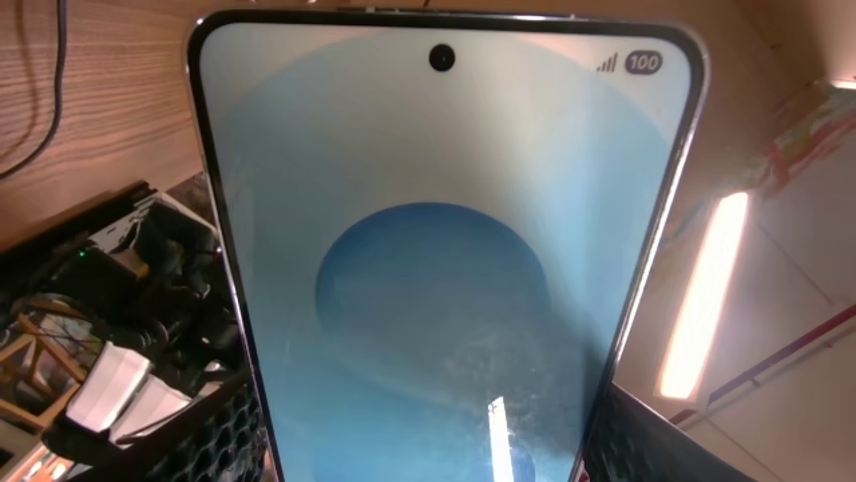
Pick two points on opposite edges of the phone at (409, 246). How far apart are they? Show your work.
True span ≈ 7.7 cm
Opposite edges: (224, 246), (654, 246)
Span in the image = 654 - 224 = 430 px
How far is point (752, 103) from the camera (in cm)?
75.4
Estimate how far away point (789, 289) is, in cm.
239.3
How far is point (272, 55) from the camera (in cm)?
6.4
